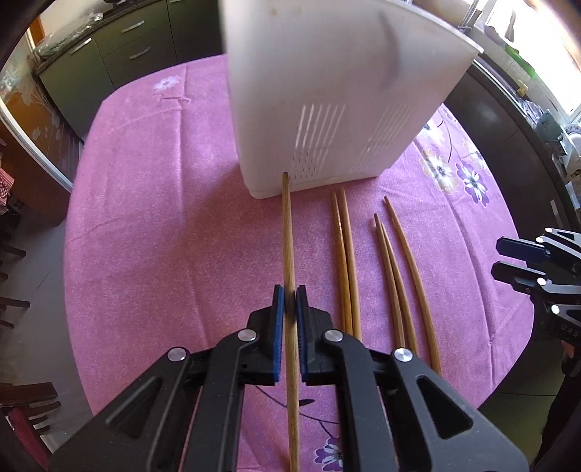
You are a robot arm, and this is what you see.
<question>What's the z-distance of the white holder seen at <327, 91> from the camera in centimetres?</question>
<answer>9.1 cm</answer>
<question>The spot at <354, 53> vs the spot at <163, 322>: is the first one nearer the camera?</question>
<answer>yes</answer>
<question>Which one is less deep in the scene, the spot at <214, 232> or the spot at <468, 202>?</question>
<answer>the spot at <214, 232></answer>
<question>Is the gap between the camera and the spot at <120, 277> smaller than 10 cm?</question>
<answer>no</answer>
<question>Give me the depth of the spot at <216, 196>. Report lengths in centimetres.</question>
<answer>17.5 cm</answer>
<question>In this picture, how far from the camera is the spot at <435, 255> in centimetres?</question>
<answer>17.8 cm</answer>
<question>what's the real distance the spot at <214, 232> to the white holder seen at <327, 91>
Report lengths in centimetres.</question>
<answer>12.5 cm</answer>
